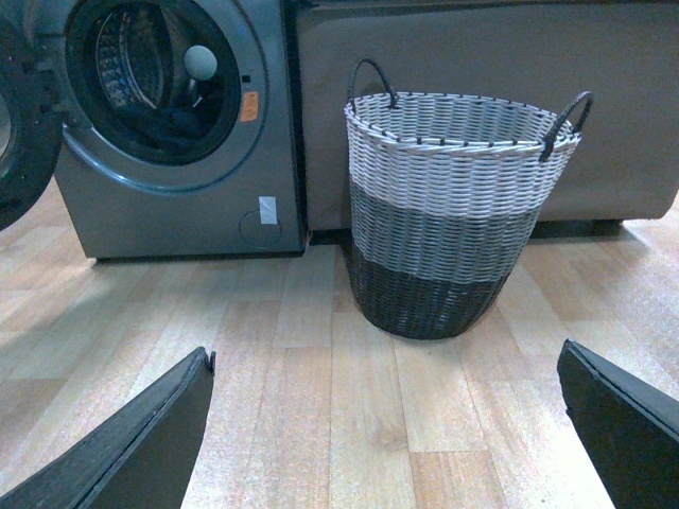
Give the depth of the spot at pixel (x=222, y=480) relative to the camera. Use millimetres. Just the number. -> 620
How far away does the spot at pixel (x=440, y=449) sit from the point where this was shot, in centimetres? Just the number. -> 66.2
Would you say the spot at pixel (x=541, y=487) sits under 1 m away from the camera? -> yes
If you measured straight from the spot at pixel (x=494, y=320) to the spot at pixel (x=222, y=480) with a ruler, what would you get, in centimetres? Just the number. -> 62.9
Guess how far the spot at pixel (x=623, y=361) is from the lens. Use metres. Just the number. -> 0.824
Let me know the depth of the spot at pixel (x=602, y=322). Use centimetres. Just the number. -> 91.5
